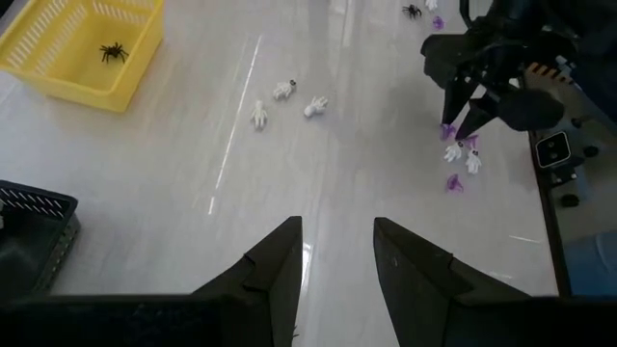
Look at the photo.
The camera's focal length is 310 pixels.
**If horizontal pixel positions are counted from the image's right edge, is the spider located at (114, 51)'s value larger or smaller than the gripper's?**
larger

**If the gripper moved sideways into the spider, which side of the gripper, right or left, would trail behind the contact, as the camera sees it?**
right

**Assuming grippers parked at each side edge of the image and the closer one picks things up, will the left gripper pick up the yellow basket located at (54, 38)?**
yes

